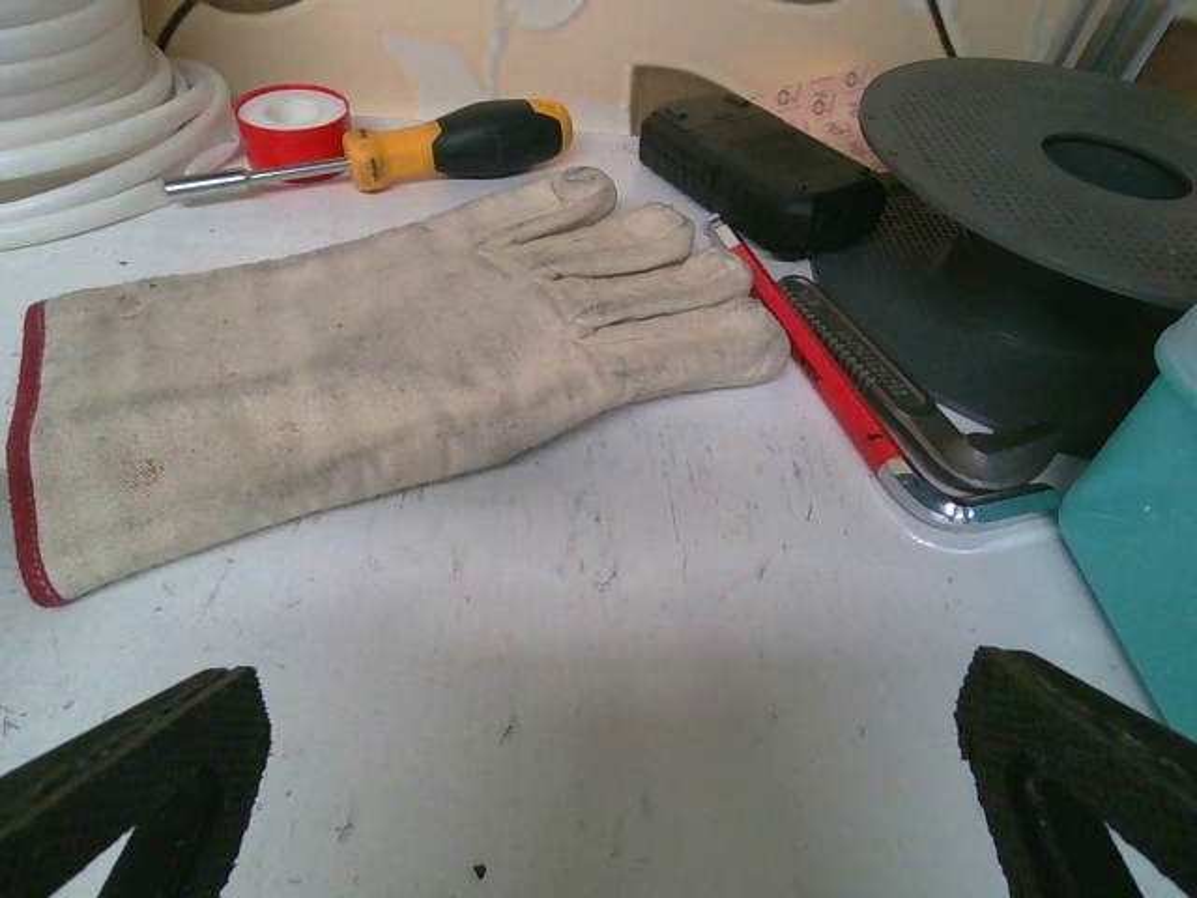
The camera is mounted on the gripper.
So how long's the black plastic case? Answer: Approx. 11.9 centimeters
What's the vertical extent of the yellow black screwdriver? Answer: Approx. 2.7 centimeters
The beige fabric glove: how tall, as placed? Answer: Approx. 2.3 centimeters
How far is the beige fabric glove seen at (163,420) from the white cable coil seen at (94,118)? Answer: Approx. 17.2 centimeters
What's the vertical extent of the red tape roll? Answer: Approx. 2.2 centimeters
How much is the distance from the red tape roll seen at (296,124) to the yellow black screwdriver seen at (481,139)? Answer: Approx. 8.3 centimeters
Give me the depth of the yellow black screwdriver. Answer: Approx. 33.4 centimeters
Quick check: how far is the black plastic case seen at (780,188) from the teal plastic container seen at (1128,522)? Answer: Approx. 18.4 centimeters
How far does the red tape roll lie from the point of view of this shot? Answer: Approx. 32.5 centimeters
